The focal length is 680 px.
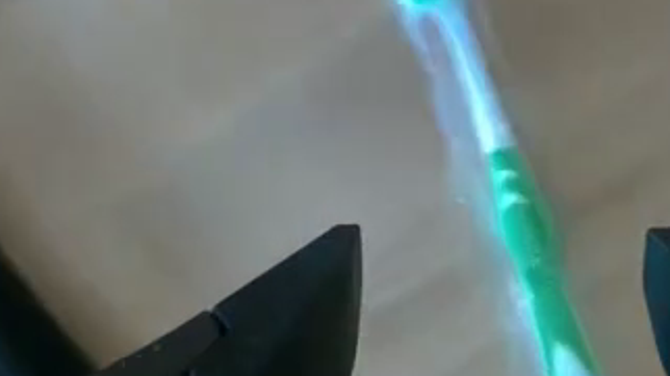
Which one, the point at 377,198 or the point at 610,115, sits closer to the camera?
the point at 610,115

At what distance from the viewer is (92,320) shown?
0.209m

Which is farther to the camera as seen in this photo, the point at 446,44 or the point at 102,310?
the point at 102,310

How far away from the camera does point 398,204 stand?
17.5cm

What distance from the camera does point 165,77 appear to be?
18.2 centimetres

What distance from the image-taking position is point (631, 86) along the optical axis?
151 mm

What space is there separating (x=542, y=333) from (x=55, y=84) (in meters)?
0.144

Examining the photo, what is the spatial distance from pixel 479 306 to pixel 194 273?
7.9cm

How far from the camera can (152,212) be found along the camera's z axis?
194 millimetres

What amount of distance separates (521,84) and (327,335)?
95 mm

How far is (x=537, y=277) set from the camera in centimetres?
16.6

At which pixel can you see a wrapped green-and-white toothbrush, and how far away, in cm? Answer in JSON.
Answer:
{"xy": [487, 167], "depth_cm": 16.6}

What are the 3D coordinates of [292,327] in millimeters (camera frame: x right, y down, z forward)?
(-4, 15, 75)

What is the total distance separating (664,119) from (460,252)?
61 millimetres

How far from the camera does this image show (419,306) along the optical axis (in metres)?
0.181

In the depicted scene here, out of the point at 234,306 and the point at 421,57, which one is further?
the point at 421,57

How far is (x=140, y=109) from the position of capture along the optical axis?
187mm

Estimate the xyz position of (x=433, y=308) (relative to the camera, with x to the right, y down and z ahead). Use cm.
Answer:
(2.7, 3.2, 18.0)
